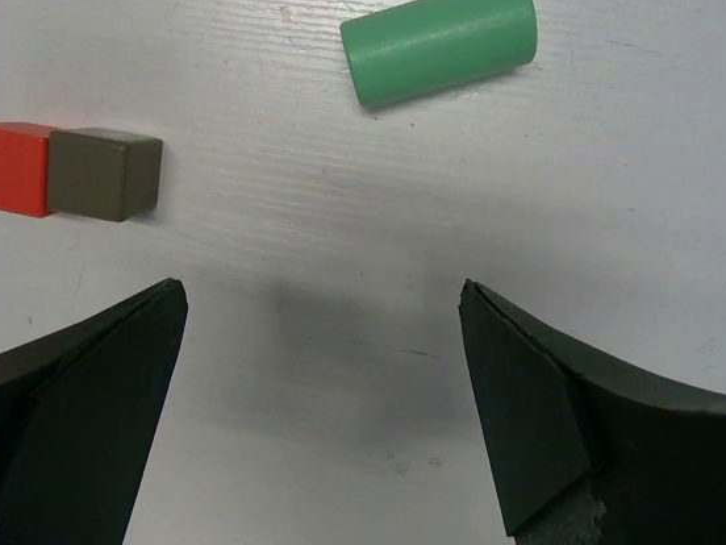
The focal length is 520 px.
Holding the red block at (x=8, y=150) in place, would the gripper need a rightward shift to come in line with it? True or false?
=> False.
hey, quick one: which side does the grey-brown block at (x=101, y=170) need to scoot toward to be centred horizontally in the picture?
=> Right.
